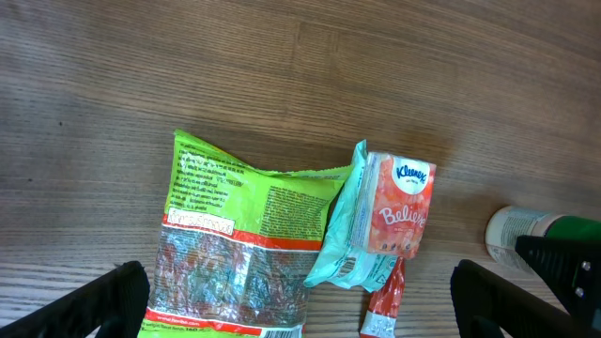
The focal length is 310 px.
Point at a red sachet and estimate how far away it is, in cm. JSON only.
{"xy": [385, 308], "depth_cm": 28.4}
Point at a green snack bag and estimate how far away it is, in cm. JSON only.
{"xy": [236, 253], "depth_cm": 23.3}
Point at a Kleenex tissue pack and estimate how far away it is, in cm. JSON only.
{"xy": [399, 207], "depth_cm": 21.8}
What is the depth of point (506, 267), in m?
0.339
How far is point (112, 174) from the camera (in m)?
0.230
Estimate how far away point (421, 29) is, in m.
0.297
